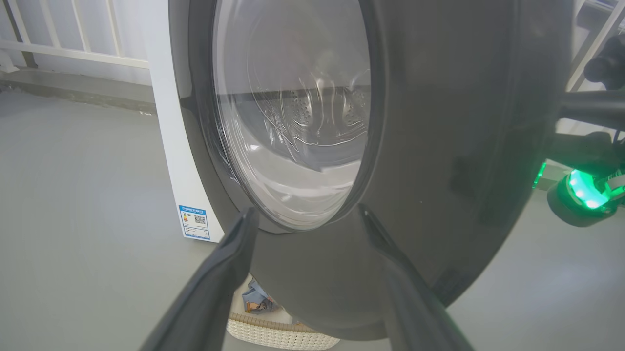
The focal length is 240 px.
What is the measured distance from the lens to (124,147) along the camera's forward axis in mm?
961

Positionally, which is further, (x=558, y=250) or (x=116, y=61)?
(x=116, y=61)

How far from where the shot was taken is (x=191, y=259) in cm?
59.0

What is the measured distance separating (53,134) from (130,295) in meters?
0.939

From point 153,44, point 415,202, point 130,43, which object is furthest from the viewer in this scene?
point 130,43

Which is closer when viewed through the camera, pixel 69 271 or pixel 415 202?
pixel 415 202

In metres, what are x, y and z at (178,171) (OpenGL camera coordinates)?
(-0.277, -0.005, -0.504)

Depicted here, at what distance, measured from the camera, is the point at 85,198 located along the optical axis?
2.288 ft

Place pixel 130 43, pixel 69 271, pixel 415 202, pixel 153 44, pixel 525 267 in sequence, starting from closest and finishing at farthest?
pixel 415 202
pixel 153 44
pixel 69 271
pixel 525 267
pixel 130 43

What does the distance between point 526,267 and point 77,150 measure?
5.321 ft

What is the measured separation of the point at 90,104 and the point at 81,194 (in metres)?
0.850

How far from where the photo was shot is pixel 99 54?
1.160m

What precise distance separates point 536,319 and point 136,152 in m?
1.396

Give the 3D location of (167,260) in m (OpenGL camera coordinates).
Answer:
(-0.348, -0.220, -0.578)

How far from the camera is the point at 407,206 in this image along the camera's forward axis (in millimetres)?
115

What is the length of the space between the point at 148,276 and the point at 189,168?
275mm

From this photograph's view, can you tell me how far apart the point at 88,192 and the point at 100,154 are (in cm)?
24.4

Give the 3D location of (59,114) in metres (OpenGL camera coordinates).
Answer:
(-1.222, 0.268, -1.114)

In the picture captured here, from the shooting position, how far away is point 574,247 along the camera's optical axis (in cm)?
83.3

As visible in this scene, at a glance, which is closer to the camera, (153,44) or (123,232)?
(153,44)

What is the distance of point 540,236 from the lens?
2.833 ft

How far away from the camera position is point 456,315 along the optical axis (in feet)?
1.835

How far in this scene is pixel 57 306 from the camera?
17.64 inches
